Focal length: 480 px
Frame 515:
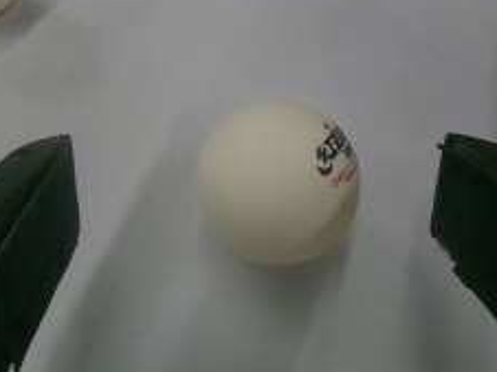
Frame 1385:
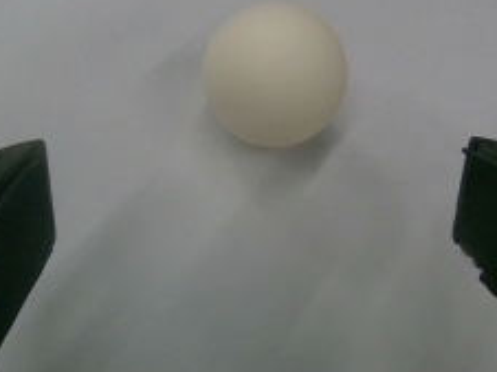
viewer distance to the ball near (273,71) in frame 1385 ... 12 centimeters.
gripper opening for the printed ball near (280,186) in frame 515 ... 4 centimeters.
